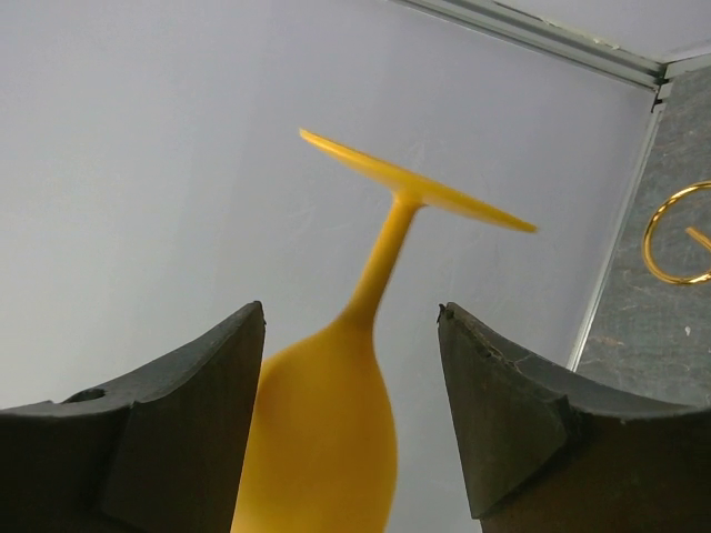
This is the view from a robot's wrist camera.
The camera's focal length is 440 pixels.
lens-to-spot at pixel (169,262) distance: 62.1cm
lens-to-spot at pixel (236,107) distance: 59.5cm
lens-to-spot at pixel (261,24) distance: 58.0cm
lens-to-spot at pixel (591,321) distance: 65.9cm
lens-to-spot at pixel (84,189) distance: 58.6cm
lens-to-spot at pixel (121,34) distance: 55.7cm
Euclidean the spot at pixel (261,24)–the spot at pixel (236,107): 11.4cm
